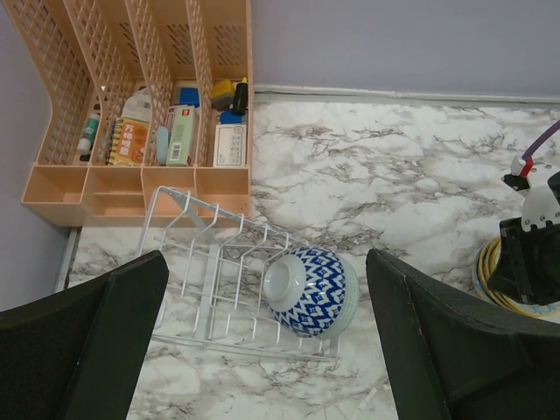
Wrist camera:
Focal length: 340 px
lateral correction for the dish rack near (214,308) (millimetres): 96 left
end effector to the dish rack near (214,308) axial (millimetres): 144
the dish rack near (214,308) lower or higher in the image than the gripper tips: lower
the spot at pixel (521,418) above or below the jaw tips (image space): below
